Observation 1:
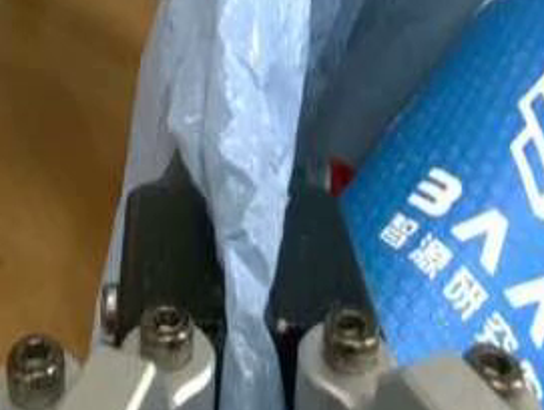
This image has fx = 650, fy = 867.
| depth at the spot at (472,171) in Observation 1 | 4.9 inches |
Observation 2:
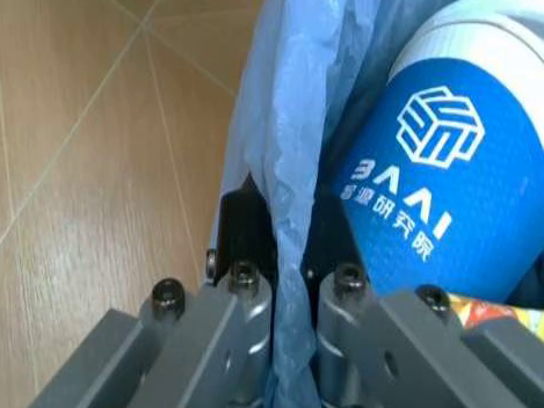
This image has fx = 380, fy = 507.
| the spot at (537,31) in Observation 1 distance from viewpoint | 5.3 inches |
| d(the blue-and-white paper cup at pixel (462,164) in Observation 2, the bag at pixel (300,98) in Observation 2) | 2.5 inches |
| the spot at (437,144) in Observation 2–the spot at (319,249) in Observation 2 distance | 2.3 inches |
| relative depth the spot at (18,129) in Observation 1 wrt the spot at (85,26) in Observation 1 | -7.9 inches |
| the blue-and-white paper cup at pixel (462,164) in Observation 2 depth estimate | 5.1 inches |
